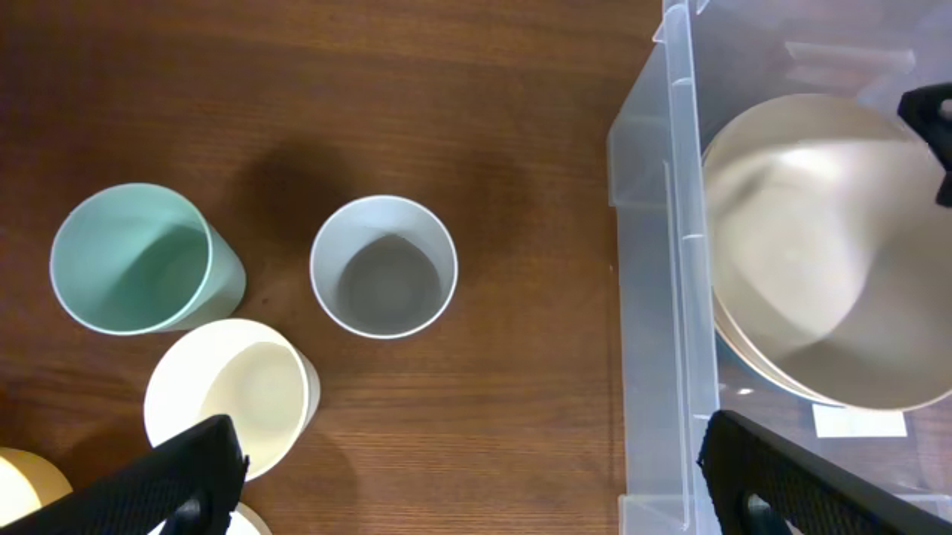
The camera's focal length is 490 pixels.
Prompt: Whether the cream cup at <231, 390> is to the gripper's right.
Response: nope

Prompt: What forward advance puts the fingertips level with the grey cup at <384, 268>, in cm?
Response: Estimated 23cm.

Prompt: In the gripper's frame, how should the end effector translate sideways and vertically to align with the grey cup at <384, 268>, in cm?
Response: To center the grey cup at <384, 268> on the tool axis, the gripper moves 6cm left and 7cm down.

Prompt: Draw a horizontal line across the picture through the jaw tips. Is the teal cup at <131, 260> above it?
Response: Yep.

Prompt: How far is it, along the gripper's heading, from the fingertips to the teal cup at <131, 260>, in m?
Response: 0.19m or so.

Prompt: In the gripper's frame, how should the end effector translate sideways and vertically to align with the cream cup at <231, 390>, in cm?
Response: It's 15cm left and 13cm down in the gripper's frame.

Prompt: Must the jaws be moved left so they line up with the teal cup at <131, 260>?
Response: yep

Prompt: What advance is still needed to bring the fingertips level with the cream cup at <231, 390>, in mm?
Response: I'd say 163mm.

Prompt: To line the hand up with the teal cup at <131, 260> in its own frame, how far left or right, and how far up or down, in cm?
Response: The alignment correction needed for the teal cup at <131, 260> in the tool frame is 21cm left and 5cm down.

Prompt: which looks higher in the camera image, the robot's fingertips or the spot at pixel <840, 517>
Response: In the camera image, the robot's fingertips appear higher than the spot at pixel <840, 517>.

